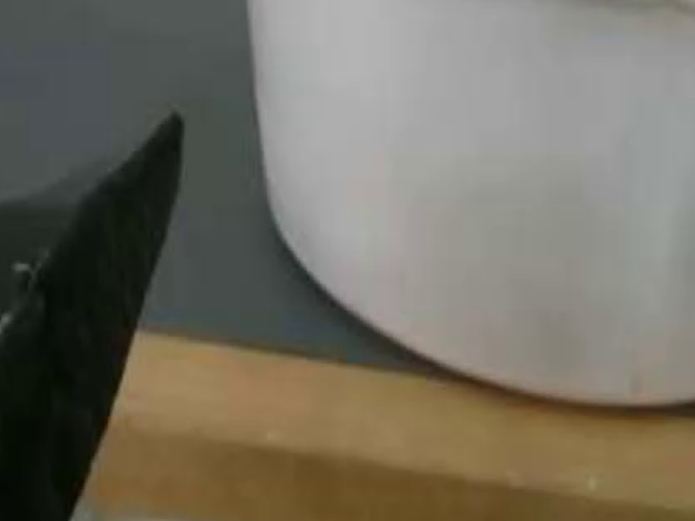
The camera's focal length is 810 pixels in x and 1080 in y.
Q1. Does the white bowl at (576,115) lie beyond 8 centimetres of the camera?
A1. yep

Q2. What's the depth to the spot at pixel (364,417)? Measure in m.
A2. about 0.23 metres

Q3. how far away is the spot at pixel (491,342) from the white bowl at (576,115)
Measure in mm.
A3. about 60 millimetres

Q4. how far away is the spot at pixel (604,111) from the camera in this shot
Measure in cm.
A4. about 18 centimetres

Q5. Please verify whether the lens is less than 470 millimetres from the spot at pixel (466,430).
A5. yep

